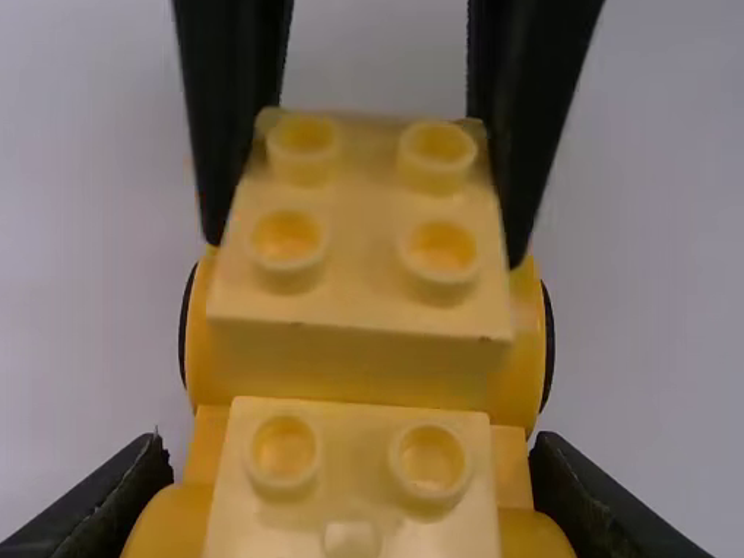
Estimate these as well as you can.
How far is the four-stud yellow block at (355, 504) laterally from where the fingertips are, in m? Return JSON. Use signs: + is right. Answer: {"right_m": 0.002}
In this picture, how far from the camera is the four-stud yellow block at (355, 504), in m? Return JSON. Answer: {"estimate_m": 0.065}
